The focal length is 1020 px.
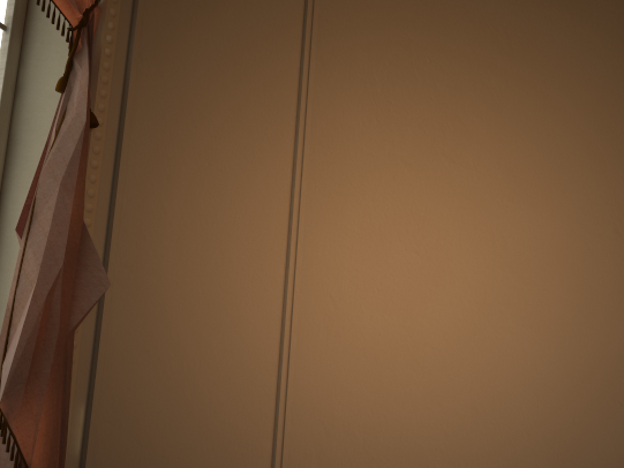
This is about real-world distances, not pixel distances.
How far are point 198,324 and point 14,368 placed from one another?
2.16 feet

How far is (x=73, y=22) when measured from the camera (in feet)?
8.92

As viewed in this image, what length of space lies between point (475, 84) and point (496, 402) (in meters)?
1.19

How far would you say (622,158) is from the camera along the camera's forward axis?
4.02m

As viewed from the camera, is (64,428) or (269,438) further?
(269,438)

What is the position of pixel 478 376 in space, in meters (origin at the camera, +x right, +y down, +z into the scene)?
(0.58, 0.50, 3.53)

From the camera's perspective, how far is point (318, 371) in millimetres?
3164

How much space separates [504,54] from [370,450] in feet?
5.37

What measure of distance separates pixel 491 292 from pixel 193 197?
1.24m

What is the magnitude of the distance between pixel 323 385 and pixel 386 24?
4.32ft

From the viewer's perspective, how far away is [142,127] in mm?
2830

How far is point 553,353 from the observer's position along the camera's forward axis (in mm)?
3690

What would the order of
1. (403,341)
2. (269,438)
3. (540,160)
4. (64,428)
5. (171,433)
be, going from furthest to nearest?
(540,160) → (403,341) → (269,438) → (171,433) → (64,428)

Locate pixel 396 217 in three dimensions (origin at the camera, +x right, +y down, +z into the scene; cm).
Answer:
(29, -6, 349)

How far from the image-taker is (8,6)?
9.34ft

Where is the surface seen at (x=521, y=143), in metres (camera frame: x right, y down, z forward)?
(0.80, -0.34, 3.86)

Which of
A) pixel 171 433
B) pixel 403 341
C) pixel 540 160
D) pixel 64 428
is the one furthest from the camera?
pixel 540 160

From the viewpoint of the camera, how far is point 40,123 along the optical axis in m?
2.75

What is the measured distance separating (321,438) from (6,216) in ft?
3.71

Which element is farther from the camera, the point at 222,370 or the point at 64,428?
the point at 222,370

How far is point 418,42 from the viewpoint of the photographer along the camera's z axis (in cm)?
371

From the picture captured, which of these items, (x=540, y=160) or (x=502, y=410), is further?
(x=540, y=160)

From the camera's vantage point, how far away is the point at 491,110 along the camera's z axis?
3827 mm
